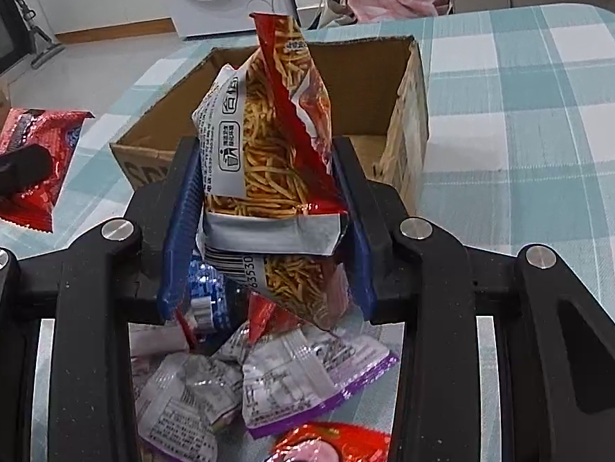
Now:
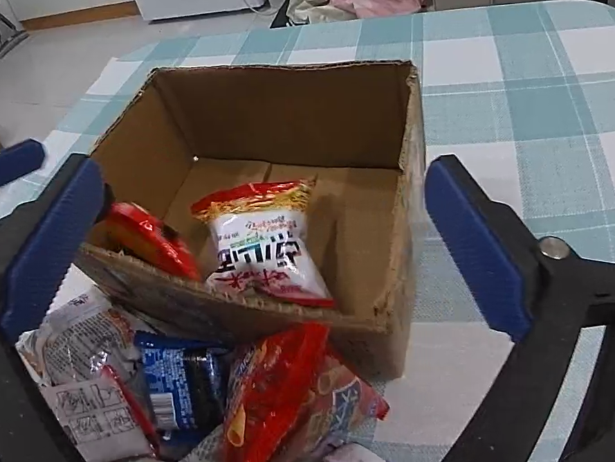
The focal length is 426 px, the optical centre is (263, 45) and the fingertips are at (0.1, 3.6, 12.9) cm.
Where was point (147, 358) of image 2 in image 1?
[191, 269]
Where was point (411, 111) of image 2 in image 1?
[409, 75]
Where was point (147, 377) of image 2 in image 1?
[189, 285]
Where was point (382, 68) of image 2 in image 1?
[391, 43]
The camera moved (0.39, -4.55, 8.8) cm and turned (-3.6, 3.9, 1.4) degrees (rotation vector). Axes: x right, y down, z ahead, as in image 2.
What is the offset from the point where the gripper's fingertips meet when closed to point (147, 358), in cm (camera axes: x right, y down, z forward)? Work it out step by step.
Match in image 1: (191, 269)
Lens distortion: too large to triangulate
Depth by eye ≈ 21.1 cm
Right of the camera ≈ -7.5 cm
Down from the camera ≈ 20.1 cm
From the fingertips = (right, down, depth) - fingertips = (-7.5, 20.1, 21.1) - (0.1, 3.6, 12.9) = (-7.6, 16.5, 8.2) cm
Would closing now pinch that exact spot? no
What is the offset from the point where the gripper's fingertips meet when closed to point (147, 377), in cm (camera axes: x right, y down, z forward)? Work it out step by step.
Match in image 1: (189, 285)
Lens distortion: too large to triangulate
Depth by eye ≈ 20.1 cm
Right of the camera ≈ -7.4 cm
Down from the camera ≈ 21.1 cm
From the fingertips = (right, down, depth) - fingertips = (-7.4, 21.1, 20.1) - (0.1, 3.6, 12.9) = (-7.5, 17.5, 7.2) cm
Would closing now pinch that exact spot? no
